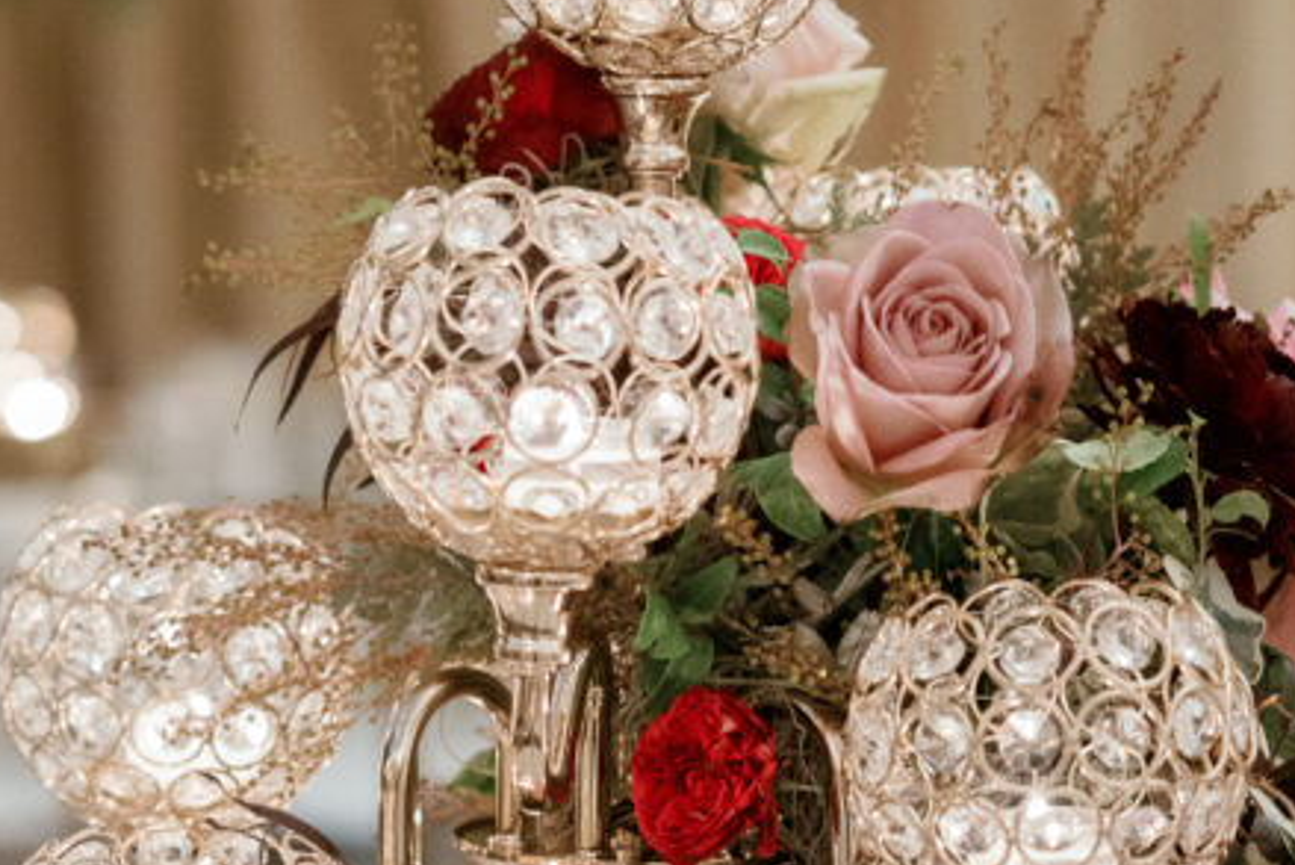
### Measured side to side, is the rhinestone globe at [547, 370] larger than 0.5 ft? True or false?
False.

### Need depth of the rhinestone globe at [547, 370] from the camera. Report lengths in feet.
4.0 ft.

